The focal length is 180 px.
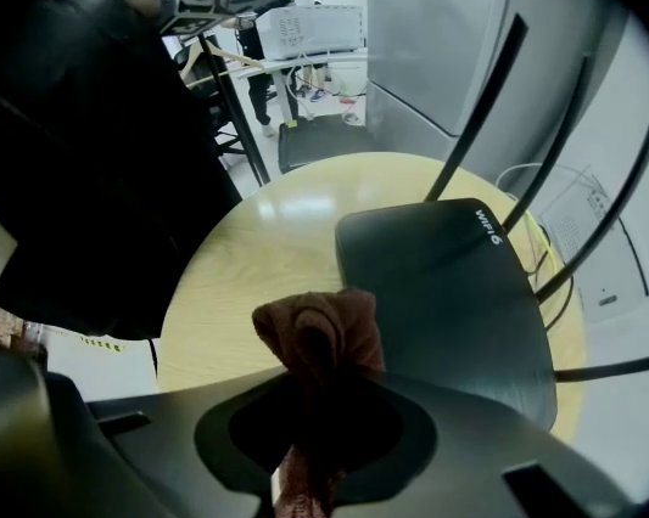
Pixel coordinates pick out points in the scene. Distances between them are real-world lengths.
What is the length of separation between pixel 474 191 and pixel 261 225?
1.032ft

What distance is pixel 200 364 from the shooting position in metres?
0.151

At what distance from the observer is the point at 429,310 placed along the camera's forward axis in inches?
4.73

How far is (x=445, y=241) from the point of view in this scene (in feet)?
0.472

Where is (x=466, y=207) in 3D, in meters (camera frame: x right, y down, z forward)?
(0.145, -0.055, 0.159)

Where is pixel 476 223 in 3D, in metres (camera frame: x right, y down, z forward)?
(0.149, -0.038, 0.150)

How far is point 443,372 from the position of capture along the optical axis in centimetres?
10.2

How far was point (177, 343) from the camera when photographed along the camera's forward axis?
16.1 cm

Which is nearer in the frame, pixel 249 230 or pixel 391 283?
pixel 391 283

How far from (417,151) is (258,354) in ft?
2.095

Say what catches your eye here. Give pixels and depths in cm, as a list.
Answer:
- router (452,297): 12.3 cm
- reddish cloth (320,333): 8.7 cm

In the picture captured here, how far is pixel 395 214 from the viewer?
15.8 centimetres

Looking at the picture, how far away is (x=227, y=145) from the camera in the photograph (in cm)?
146.4

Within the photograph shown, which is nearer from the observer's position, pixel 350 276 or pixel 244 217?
pixel 350 276

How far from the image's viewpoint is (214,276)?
0.195 m

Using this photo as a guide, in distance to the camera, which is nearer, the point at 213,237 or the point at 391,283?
the point at 391,283

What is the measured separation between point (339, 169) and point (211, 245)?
0.683ft

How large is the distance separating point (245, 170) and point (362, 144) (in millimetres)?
1208
